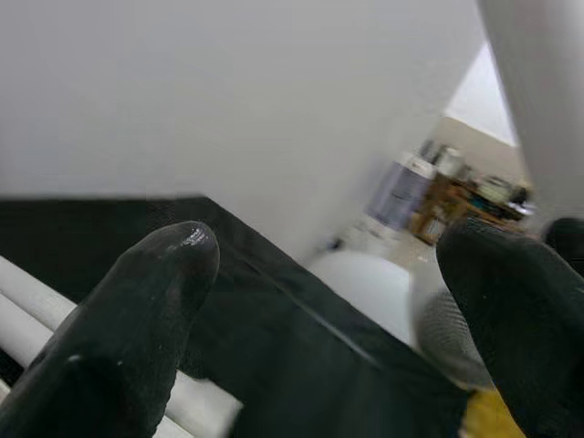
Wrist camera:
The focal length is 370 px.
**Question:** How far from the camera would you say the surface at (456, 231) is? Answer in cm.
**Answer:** 9.5 centimetres

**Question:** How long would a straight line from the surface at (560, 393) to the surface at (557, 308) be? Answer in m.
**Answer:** 0.014 metres

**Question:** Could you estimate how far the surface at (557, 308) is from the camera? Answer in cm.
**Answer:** 6.4 centimetres

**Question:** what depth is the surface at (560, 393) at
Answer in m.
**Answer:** 0.061 metres

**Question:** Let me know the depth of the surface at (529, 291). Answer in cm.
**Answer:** 6.9 centimetres

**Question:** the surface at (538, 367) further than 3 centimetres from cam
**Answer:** yep

